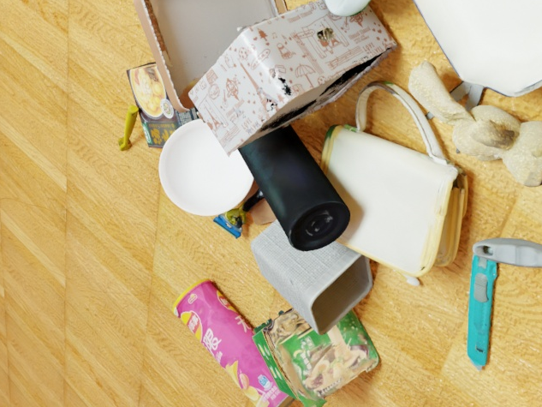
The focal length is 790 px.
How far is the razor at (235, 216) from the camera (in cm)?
100.4
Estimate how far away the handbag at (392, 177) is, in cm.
81.0
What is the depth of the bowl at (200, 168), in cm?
98.1
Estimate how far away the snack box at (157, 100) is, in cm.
104.9
